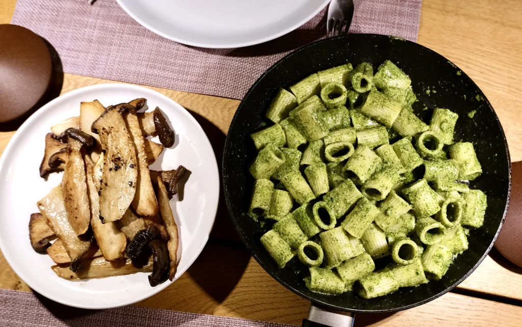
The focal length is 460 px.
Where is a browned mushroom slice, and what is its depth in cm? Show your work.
Location: (116, 164)
Opposite edges: (115, 105), (116, 220)
Size in the image = √((116 − 115)² + (220 − 105)²) = 115 px
True size ≈ 11.2 cm
Distance from the camera = focal length × true size / size in the image = 460 × 11.2 / 115 = 44.8 cm
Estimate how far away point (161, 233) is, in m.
0.462
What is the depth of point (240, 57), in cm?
55.2
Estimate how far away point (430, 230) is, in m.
0.486
